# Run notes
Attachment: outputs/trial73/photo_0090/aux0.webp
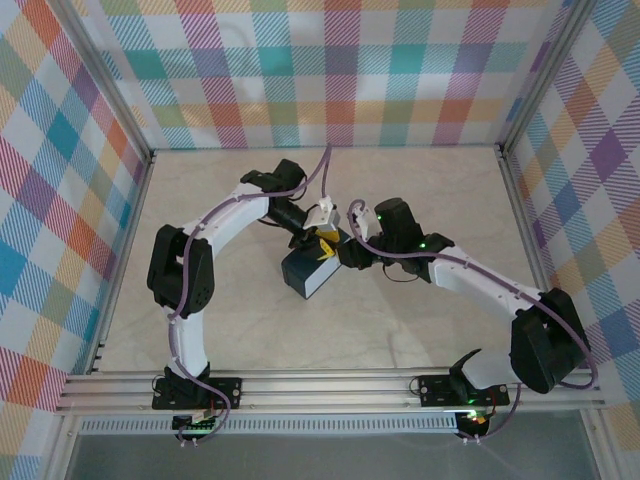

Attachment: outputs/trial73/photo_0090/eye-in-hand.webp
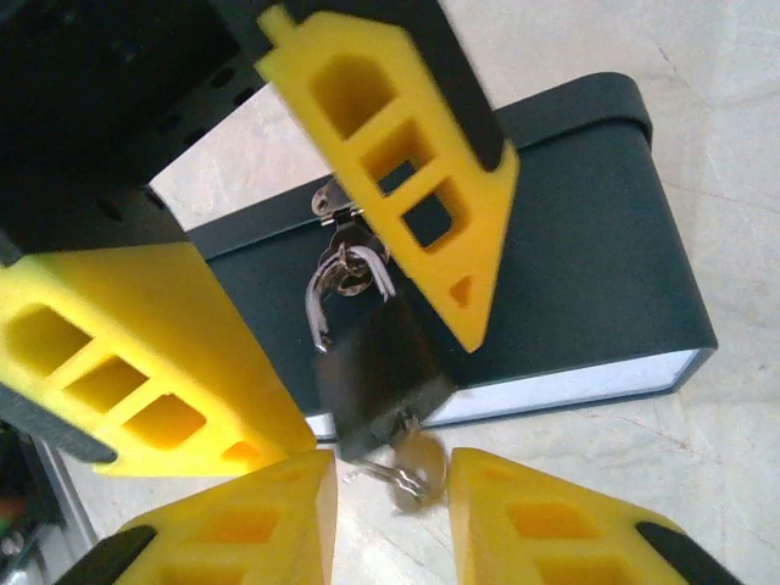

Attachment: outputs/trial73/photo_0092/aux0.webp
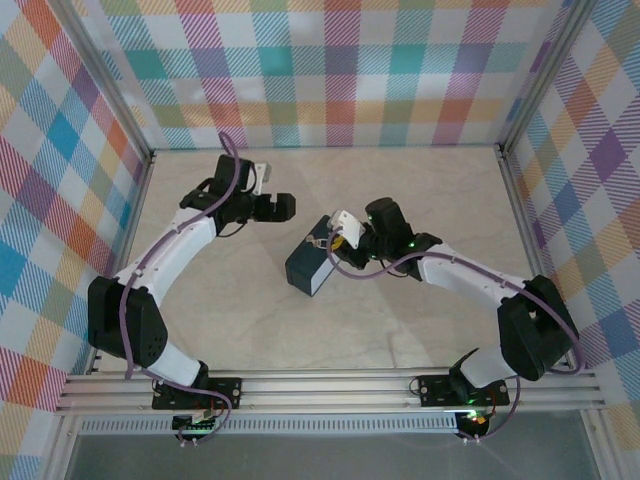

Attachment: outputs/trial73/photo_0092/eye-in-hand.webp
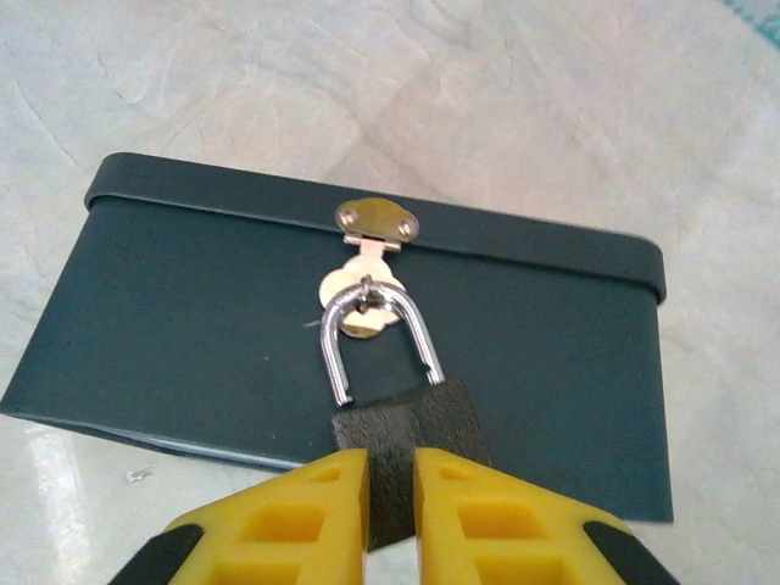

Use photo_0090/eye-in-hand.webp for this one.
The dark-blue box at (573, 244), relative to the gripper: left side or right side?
Right, that's it.
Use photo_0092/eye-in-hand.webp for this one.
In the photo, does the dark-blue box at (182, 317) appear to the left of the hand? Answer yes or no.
yes
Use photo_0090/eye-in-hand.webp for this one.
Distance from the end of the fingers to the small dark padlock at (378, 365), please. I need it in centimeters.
Approximately 2.5 cm.
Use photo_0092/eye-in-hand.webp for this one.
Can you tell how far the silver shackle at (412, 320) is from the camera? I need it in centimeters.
Depth: 11.9 cm.
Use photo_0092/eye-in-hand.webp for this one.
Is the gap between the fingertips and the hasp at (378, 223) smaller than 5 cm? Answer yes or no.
no
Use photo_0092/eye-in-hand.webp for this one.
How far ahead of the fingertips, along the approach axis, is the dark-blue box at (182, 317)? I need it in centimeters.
Close to 3.7 cm.
